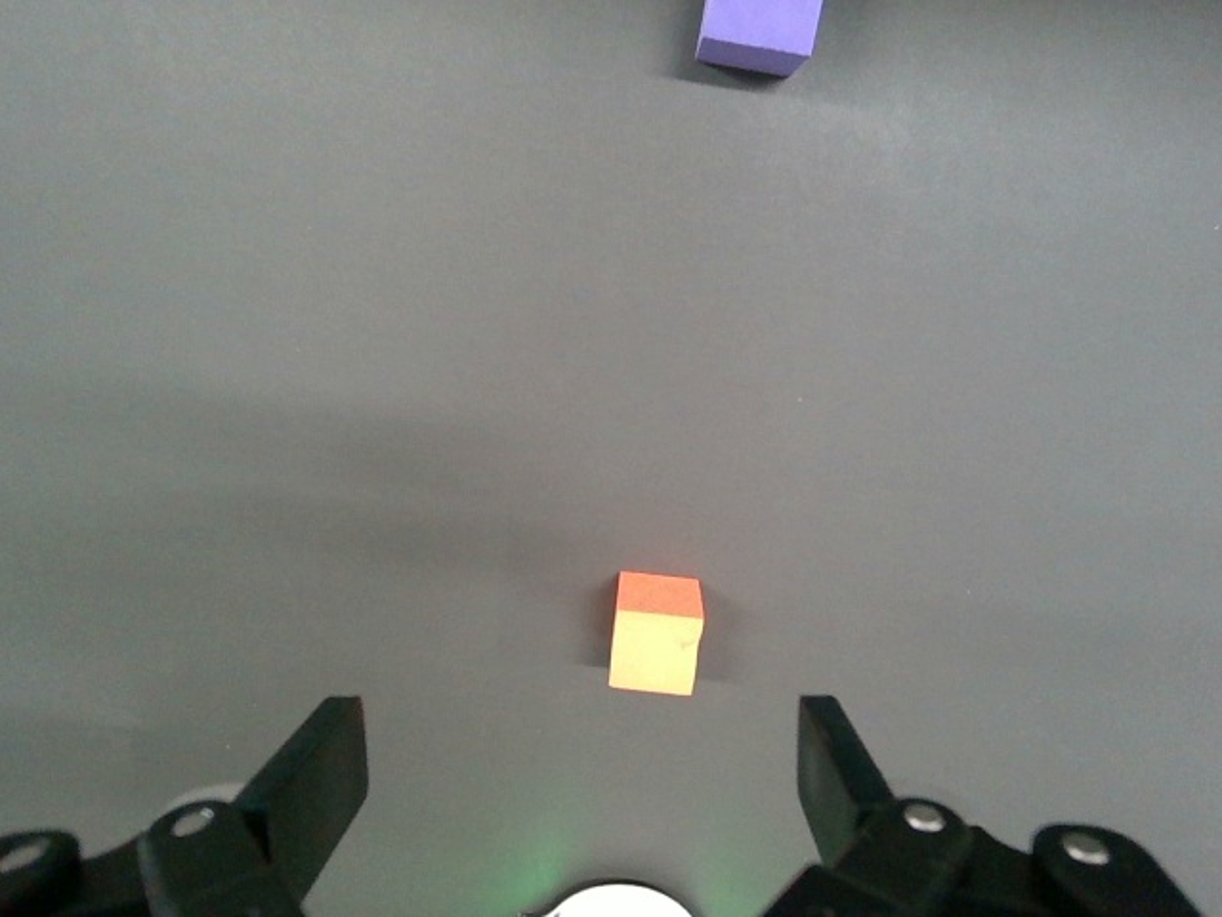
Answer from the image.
1. What gripper opening do I need for the orange block located at (657, 635)? [mm]
About 61 mm across.
2. If you measured from the camera, would the orange block located at (657, 635) or the purple block located at (762, 33) be closer?
Should be the purple block.
